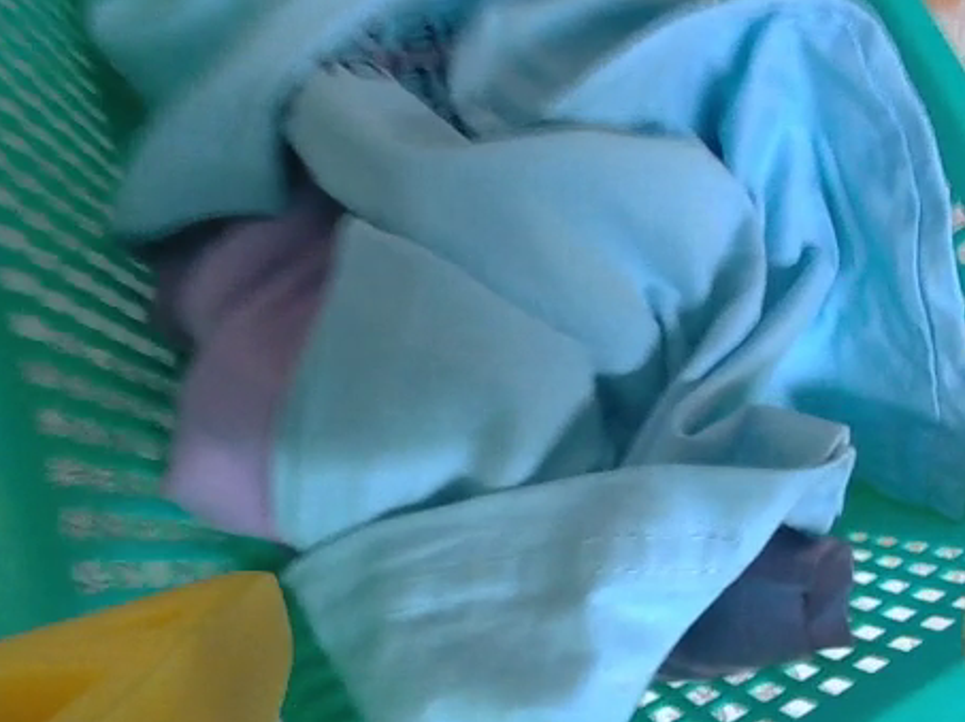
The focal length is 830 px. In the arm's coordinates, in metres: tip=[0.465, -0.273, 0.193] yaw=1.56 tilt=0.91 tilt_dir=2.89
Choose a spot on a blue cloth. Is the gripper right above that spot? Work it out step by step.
Blue cloth: pixel (629, 286)
Where the gripper would land: (507, 633)
Offset right in the image ~ 0.026 m
Offset up in the image ~ 0.079 m
Image right, in the arm's axes = (cos(yaw), sin(yaw)) = (cos(1.56), sin(1.56)) = (0.011, 1.000)
Image up, in the arm's axes = (-sin(yaw), cos(yaw)) = (-1.000, 0.011)
Move = offset right * image right + offset up * image up = 0.026 * (0.011, 1.000) + 0.079 * (-1.000, 0.011) = (-0.079, 0.027) m
Goal = tip + move = (0.465, -0.273) + (-0.079, 0.027) = (0.386, -0.246) m
Distance to move = sqrt((-0.079)**2 + 0.027**2) = 0.083 m
Lined up (within 0.02 m)? 0.083 >= 0.02, so no
